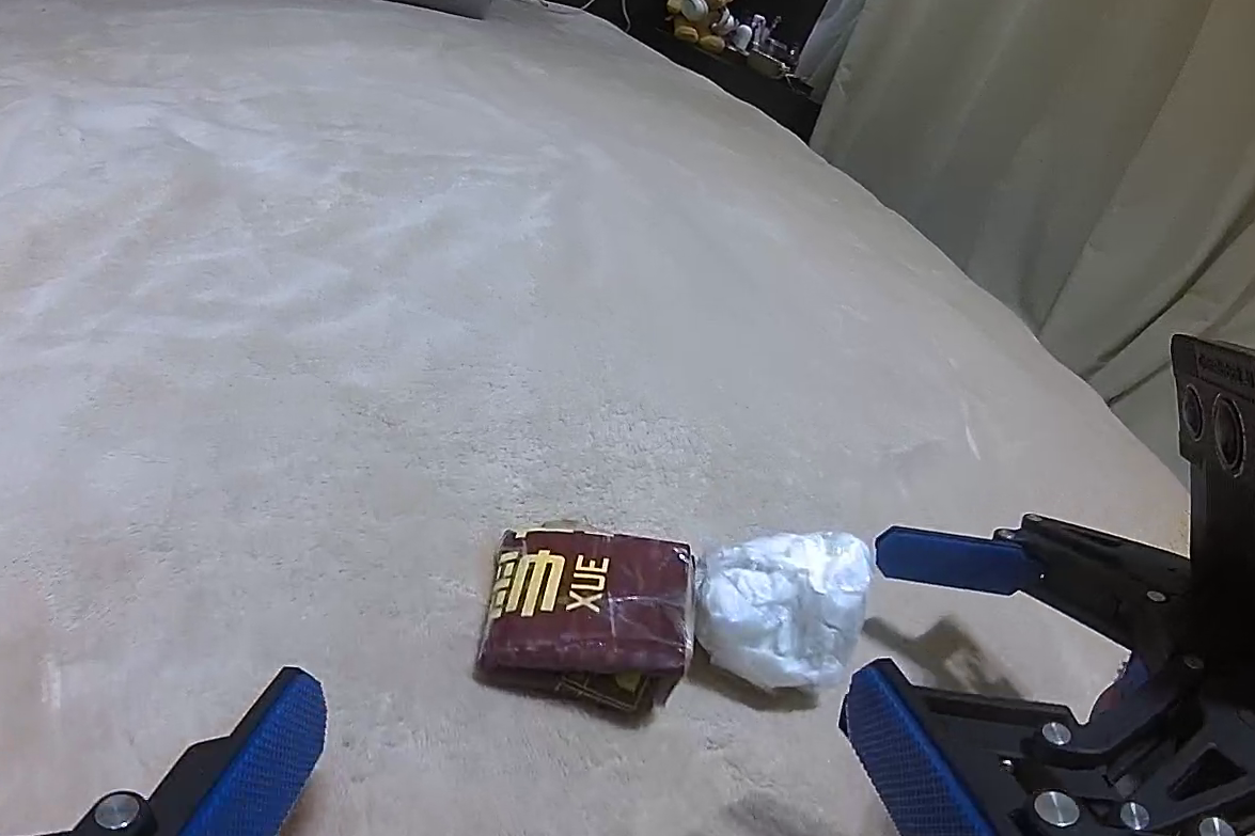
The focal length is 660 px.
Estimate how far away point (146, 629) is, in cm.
13.6
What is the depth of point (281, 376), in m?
0.209
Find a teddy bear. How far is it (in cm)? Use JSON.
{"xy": [702, 8], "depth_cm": 152.9}
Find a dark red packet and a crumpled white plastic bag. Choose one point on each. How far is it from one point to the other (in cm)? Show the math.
Dark red packet: at (584, 619), depth ≈ 16.9 cm
Crumpled white plastic bag: at (782, 609), depth ≈ 18.3 cm
Difference across the image ≈ 5.7 cm
Depth difference = 18.3 − 16.9 = 1.4 cm
Straight-line distance = √(difference across the image² + depth difference²) = √(5.7² + 1.4²) = 5.9 cm
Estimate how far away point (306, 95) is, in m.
0.420
